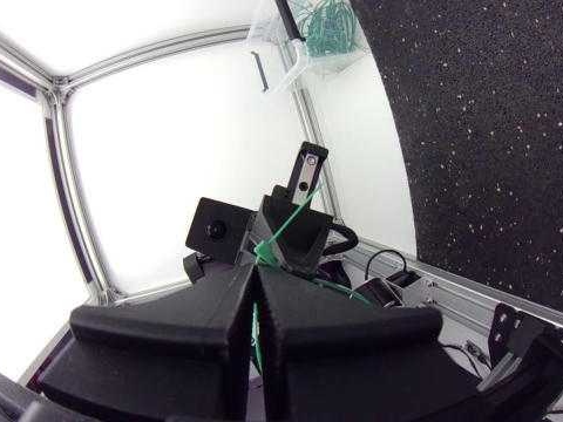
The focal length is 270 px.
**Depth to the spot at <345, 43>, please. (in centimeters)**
about 42.4 cm

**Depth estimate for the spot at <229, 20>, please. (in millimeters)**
about 631 mm

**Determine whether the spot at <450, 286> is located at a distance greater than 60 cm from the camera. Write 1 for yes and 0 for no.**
0

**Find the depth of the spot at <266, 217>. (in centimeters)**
about 15.9 cm

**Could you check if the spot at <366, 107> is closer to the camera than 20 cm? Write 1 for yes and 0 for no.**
0

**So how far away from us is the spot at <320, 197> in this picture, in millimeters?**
about 835 mm

